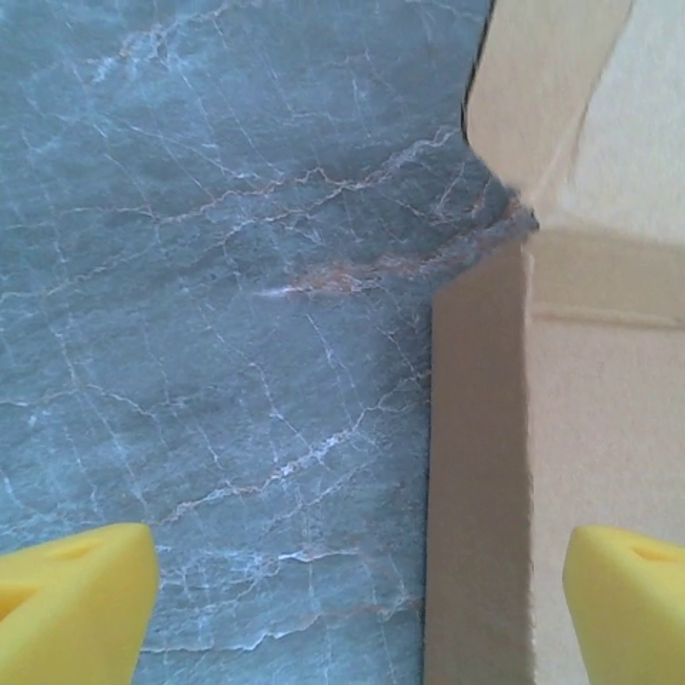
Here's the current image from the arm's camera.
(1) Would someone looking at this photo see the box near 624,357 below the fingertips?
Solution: no
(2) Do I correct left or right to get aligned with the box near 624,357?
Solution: right
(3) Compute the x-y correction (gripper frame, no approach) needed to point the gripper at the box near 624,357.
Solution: 96 mm right, 22 mm down
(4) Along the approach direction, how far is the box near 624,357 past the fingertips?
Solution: around 114 mm
